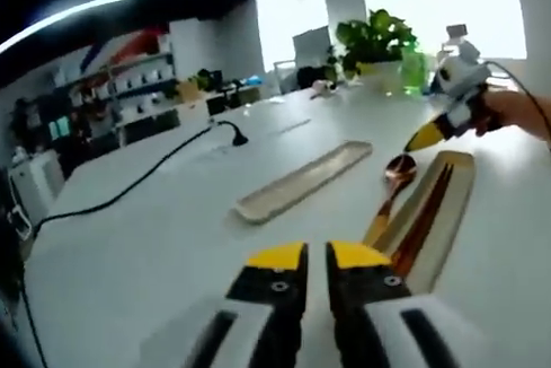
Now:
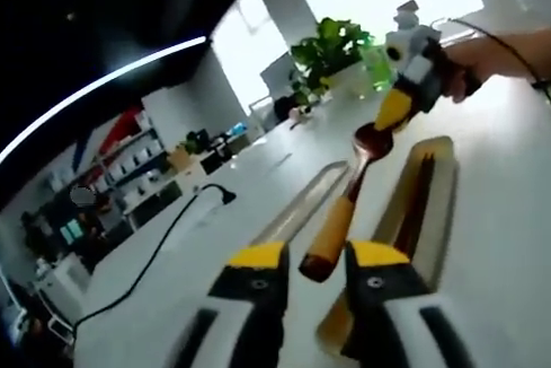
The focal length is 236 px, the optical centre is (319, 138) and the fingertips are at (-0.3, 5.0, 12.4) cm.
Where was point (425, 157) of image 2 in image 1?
[445, 167]
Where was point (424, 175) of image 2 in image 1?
[441, 184]
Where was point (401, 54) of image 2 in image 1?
[450, 77]
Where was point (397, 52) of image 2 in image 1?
[447, 74]
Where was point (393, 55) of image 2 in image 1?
[444, 76]
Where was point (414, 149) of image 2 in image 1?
[439, 156]
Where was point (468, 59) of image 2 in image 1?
[502, 108]
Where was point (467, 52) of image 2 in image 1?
[503, 102]
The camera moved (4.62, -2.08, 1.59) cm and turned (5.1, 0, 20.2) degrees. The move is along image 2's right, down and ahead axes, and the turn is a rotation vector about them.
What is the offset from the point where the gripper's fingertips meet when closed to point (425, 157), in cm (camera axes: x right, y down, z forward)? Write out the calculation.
Match in image 1: (445, 167)
Lens distortion: too large to triangulate
Estimated depth ≈ 25.3 cm
Right of the camera ≈ 12.3 cm
Down from the camera ≈ 2.1 cm
Offset = (right, down, depth) - fingertips = (12.3, 2.1, 25.3) - (-0.3, 5.0, 12.4) = (12.6, -2.9, 12.9) cm
Between the fingers? no
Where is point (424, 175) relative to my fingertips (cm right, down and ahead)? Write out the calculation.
Match in image 1: (441, 184)
Lens distortion: too large to triangulate
Estimated depth ≈ 22.7 cm
Right of the camera ≈ 11.0 cm
Down from the camera ≈ 3.8 cm
Offset = (right, down, depth) - fingertips = (11.0, 3.8, 22.7) - (-0.3, 5.0, 12.4) = (11.3, -1.2, 10.3) cm
Between the fingers? no
